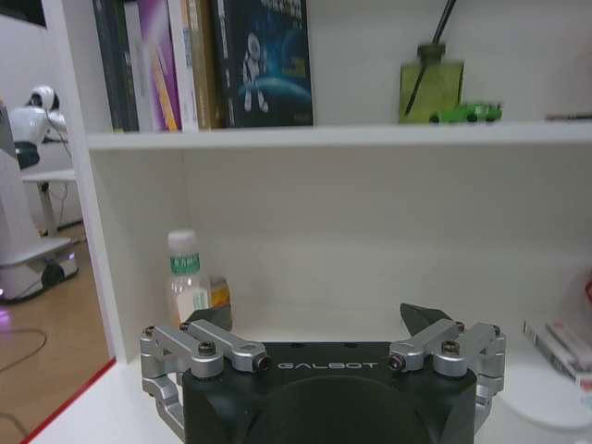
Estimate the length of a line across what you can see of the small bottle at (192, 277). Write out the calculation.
Actual size ≈ 5.2 cm
Opposite edges: (170, 277), (207, 277)
Size in pixels = 207 - 170 = 37 px
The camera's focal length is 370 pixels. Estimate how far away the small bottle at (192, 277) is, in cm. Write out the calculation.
Depth = focal length × actual size / size in pixels = 370 × 5.2 / 37 = 52.0 cm
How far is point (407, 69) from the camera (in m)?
0.546
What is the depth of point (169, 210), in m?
0.660
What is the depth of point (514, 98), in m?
0.559
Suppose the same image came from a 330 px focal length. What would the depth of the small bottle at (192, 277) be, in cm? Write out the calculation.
Depth = focal length × actual size / size in pixels = 330 × 5.2 / 37 = 46.4 cm
